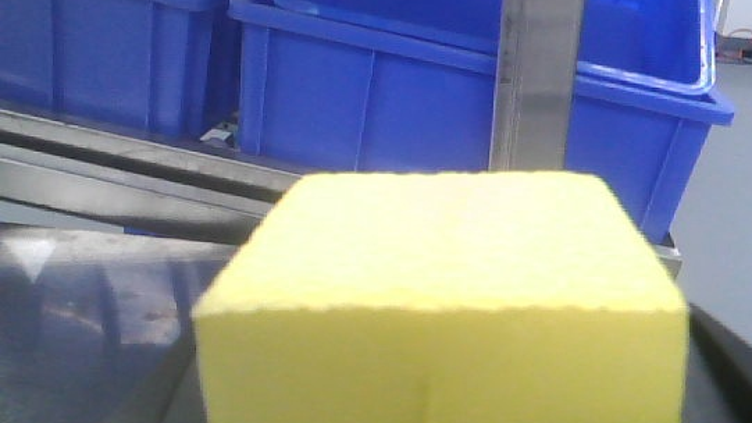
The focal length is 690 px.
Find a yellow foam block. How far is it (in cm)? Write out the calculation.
Location: (445, 312)
Endpoints: (196, 346), (687, 346)
Span in the image = 687 - 196 = 491 px
True span: about 5.3 cm
Distance = focal length * true span / span in the image = 690 * 5.3 / 491 = 7.4 cm
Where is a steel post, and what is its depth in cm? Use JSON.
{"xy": [548, 6], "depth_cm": 52.6}
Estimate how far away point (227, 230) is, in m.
0.648
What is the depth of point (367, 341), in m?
0.073
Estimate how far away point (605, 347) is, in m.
0.073
